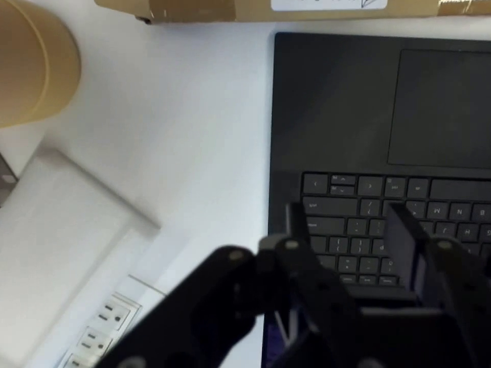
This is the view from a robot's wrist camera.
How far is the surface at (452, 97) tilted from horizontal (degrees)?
1°

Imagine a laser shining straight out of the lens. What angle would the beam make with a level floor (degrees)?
72°

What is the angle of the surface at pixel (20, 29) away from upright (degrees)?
3°

